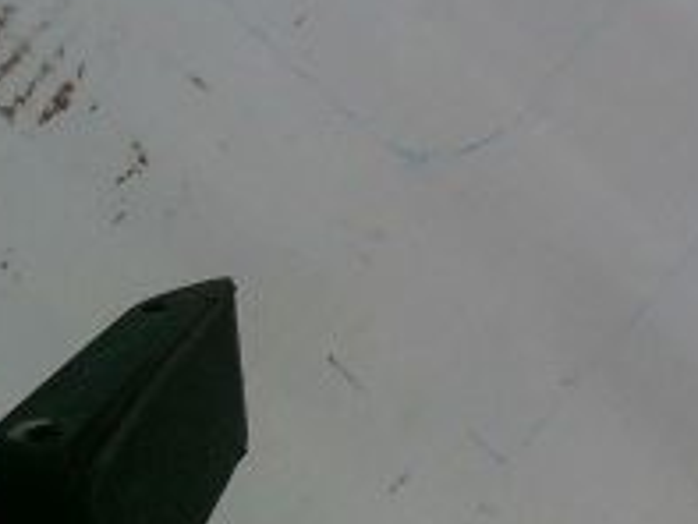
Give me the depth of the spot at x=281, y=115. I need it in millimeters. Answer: 263 mm
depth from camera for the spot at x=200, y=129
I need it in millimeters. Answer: 267 mm
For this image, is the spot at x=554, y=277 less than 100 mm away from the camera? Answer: no
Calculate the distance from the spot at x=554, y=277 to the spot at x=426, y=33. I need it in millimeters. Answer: 92 mm
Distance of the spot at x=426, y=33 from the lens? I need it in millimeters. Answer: 257 mm
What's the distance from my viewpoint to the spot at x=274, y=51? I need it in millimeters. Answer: 265 mm
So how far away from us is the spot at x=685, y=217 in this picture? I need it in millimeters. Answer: 238 mm
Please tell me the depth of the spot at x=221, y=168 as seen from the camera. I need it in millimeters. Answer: 265 mm
